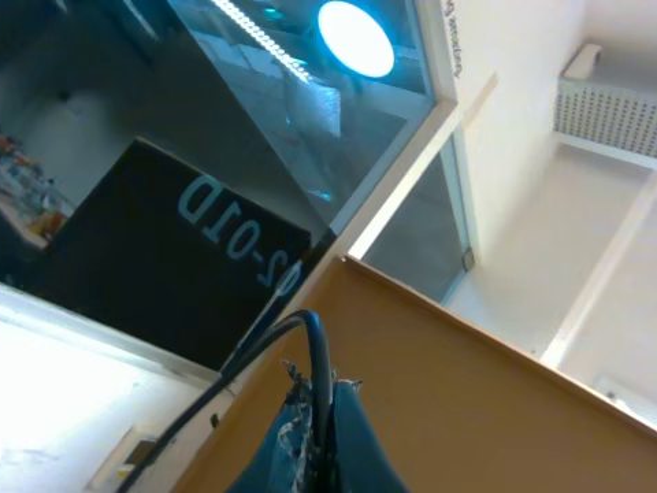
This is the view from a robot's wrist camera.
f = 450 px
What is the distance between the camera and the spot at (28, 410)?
64.0 centimeters, roughly.

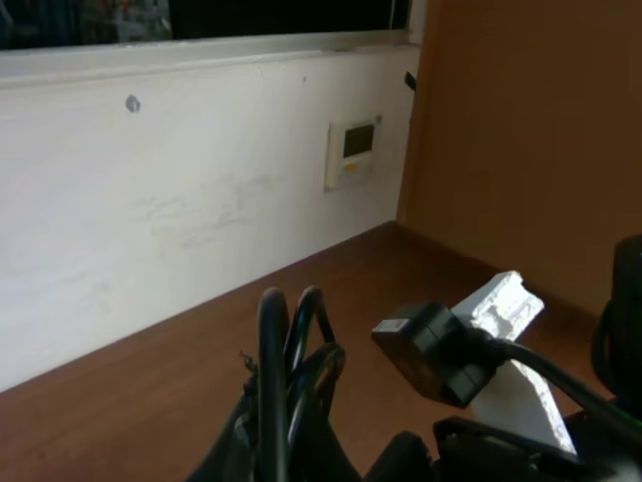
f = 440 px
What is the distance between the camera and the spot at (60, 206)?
48.7 centimeters, roughly.

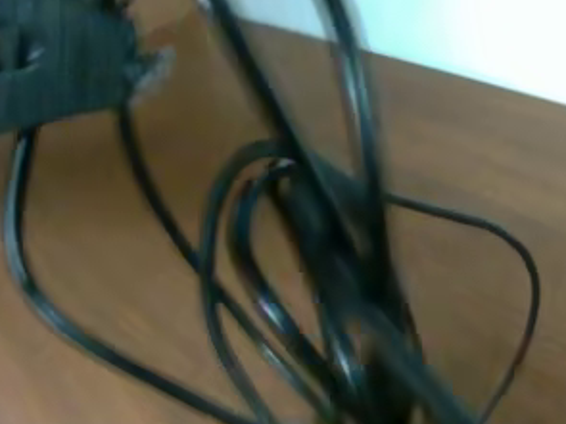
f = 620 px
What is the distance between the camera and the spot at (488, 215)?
45.0 centimeters, roughly.

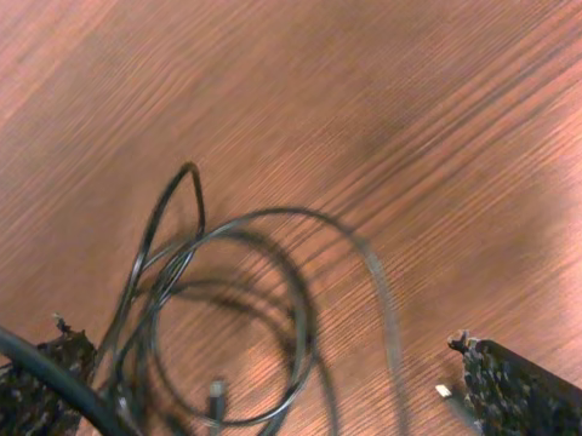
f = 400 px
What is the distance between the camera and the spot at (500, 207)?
20.1 centimeters, roughly.

